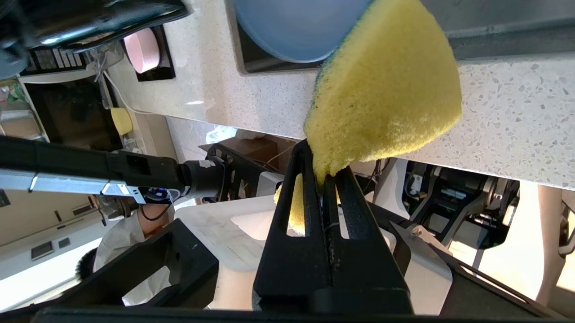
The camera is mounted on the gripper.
From the look of it, point (195, 31) is 58.1 cm from the camera.
In the real scene, point (72, 249) and point (17, 297) are separated by 59.3 cm, point to point.
From the viewpoint of this photo, point (246, 272) is 25.8 cm away.
The estimated depth of point (139, 74) from the camera is 92.0 cm.
The direct distance between point (195, 31) and point (246, 272) works out to 50.8 cm.
Measured from the camera, point (17, 297) is 284.6 cm away.
The depth of point (72, 249) is 306.4 cm.
The vector from point (111, 89) to point (139, 74) has a length of 34.4 cm.
